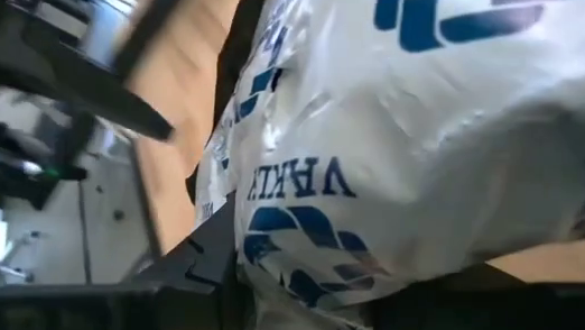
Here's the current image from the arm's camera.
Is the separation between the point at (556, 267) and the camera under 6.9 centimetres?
No
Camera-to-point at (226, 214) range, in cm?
About 8.7 centimetres
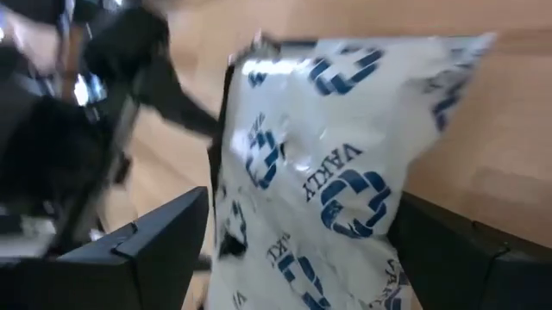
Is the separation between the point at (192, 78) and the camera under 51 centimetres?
Yes
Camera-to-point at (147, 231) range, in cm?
About 6.9 centimetres
